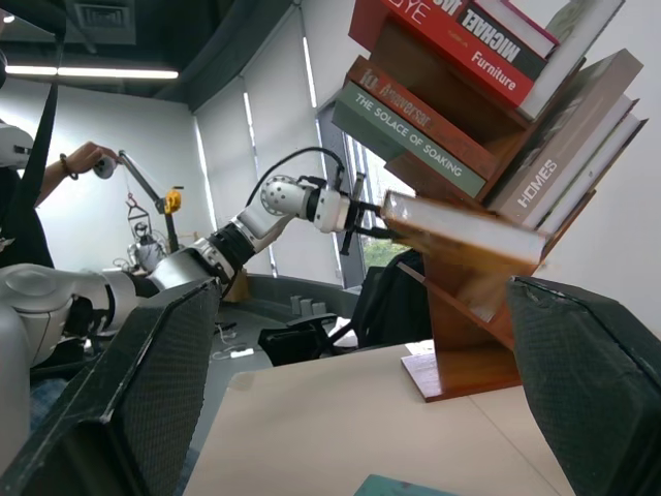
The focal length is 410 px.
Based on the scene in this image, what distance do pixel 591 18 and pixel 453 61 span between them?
168mm

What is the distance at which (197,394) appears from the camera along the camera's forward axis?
0.082 meters

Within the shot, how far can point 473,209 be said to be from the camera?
1.758 feet

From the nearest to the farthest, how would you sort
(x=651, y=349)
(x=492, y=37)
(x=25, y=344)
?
(x=651, y=349), (x=25, y=344), (x=492, y=37)

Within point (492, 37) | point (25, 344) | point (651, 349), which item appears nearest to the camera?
point (651, 349)

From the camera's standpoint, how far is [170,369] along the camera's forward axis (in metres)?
0.071

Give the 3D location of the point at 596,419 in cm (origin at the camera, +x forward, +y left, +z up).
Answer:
(6.7, -4.5, -2.8)

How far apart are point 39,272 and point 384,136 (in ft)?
1.273

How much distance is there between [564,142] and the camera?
47.7 centimetres

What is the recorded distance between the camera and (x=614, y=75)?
18.19 inches

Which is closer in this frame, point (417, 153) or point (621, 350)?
point (621, 350)

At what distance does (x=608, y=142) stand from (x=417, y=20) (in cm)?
27.1

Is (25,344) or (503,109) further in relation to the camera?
(503,109)

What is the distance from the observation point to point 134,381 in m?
0.060

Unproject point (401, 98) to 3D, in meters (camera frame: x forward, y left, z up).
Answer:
(0.471, -0.088, 0.174)

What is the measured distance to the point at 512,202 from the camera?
0.493m

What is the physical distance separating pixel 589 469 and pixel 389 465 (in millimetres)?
425

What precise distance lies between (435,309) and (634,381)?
0.659m

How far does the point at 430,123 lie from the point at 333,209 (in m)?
0.162

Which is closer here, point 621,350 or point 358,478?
point 621,350

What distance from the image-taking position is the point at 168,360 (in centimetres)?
7.0

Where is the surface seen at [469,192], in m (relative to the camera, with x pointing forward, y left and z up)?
(0.494, -0.175, 0.068)

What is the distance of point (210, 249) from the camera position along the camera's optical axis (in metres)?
0.542
